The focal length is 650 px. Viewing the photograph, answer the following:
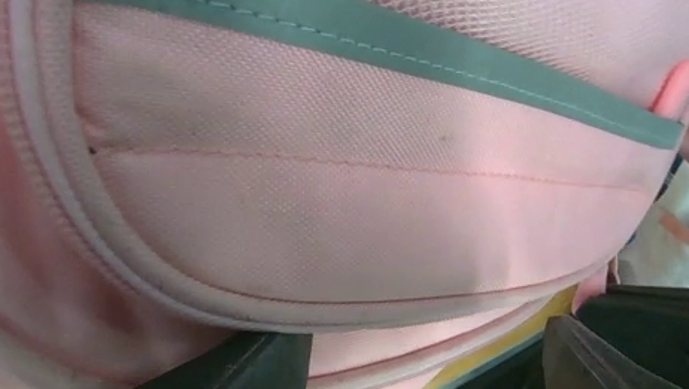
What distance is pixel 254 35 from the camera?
9.7cm

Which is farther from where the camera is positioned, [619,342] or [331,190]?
[619,342]

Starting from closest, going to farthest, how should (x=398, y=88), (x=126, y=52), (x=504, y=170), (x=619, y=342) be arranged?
1. (x=126, y=52)
2. (x=398, y=88)
3. (x=504, y=170)
4. (x=619, y=342)

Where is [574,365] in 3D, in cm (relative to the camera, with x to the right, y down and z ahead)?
(4.1, 3.1, 10.9)

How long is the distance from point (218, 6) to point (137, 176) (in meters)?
0.027

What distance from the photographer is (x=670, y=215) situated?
17.42 inches

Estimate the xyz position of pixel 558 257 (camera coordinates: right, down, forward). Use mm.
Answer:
(61, 18, 176)

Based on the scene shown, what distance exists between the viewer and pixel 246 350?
0.366 ft

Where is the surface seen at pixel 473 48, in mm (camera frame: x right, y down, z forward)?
(25, -28, 123)

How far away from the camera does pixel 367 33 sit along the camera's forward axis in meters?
0.108

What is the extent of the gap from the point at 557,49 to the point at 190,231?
0.088m

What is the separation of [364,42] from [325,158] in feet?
0.067

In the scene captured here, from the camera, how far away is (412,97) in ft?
0.389

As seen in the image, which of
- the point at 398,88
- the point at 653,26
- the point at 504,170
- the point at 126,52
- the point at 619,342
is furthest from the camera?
the point at 619,342

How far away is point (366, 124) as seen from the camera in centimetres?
11.5

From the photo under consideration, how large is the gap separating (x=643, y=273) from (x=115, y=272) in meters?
0.460

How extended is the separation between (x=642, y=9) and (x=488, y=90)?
0.061 m

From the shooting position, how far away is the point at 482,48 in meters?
0.124

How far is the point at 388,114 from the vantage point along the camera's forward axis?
0.117 m

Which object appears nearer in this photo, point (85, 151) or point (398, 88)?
point (85, 151)

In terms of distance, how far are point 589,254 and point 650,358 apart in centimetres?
6.8

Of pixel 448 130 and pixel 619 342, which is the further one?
pixel 619 342

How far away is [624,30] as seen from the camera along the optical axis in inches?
6.14
